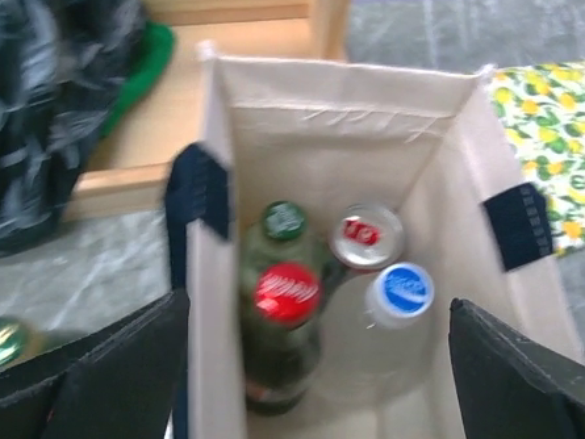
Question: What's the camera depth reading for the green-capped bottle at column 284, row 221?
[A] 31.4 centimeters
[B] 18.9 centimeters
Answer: [A]

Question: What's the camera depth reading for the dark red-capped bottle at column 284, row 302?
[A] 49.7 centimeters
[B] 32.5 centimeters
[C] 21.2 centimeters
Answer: [C]

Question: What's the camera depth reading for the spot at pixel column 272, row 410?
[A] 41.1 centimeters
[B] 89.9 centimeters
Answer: [A]

